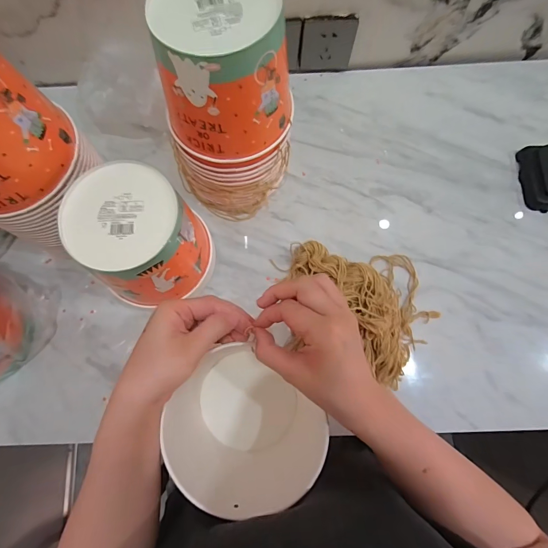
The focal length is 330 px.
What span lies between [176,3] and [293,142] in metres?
0.273

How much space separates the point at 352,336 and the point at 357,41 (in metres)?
0.506

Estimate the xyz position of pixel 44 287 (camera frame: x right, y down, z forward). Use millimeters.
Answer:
(-346, 20, 476)

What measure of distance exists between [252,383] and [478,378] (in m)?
0.310

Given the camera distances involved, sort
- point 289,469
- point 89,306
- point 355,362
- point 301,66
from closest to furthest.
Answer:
point 355,362 < point 289,469 < point 89,306 < point 301,66

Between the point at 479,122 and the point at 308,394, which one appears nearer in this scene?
the point at 308,394

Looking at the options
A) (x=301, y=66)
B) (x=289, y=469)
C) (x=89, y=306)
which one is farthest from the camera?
(x=301, y=66)

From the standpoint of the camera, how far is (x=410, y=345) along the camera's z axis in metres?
0.481

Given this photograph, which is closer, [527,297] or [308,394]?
[308,394]

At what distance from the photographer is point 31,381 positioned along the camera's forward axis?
44.9cm

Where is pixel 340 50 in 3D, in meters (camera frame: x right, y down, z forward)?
(0.108, -0.371, 0.560)

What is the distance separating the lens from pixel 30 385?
0.448 m

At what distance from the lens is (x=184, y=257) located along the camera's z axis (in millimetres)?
390

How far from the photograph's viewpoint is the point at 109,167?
1.181ft

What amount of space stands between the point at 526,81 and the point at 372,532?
722mm

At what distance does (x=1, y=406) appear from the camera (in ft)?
1.440

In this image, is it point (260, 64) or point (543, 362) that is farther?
point (543, 362)

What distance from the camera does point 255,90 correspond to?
13.22 inches

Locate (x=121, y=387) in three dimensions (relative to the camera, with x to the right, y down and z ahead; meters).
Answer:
(-0.133, 0.098, 0.280)

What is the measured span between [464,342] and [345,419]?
280mm

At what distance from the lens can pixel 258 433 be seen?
0.438 m

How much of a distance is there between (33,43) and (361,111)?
0.557 m

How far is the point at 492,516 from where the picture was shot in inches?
12.16
